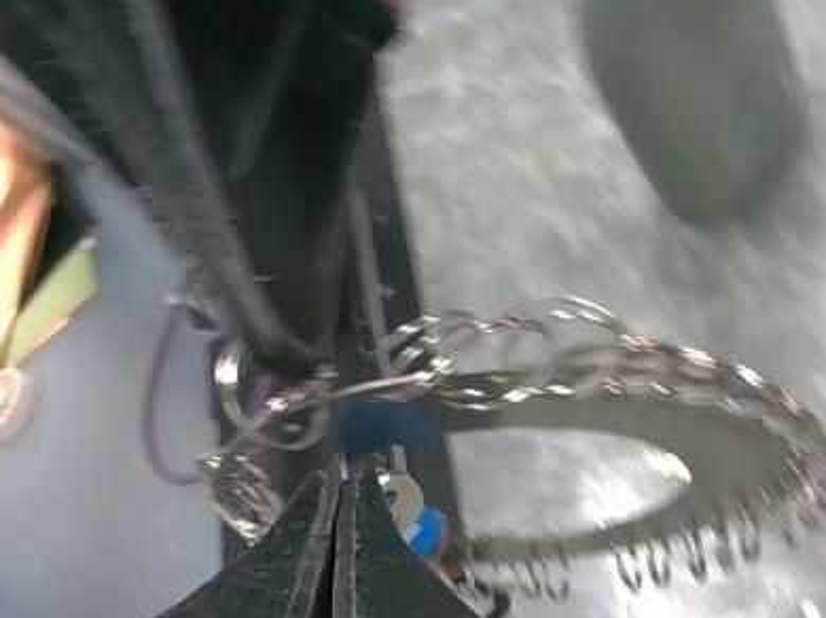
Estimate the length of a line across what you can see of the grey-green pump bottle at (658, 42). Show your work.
True span ~ 7.9 cm
Endpoints: (587, 65), (775, 6)
Span in pixels = sqrt((775 - 587)**2 + (65 - 6)**2) = 197 px
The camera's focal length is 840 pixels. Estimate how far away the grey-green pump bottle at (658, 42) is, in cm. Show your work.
Distance = focal length * true span / span in pixels = 840 * 7.9 / 197 = 33.7 cm
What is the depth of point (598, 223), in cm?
43.7
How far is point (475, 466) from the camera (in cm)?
41.9
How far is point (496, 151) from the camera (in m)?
0.505
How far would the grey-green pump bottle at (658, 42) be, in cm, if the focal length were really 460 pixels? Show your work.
Distance = focal length * true span / span in pixels = 460 * 7.9 / 197 = 18.4 cm
